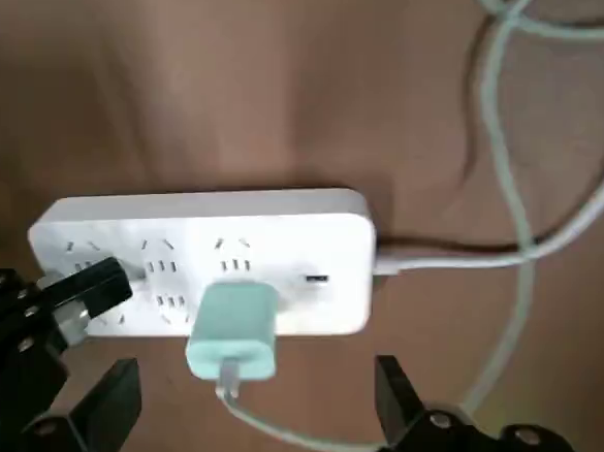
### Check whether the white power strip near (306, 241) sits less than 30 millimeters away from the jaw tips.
no

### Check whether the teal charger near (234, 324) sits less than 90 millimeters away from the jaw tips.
yes

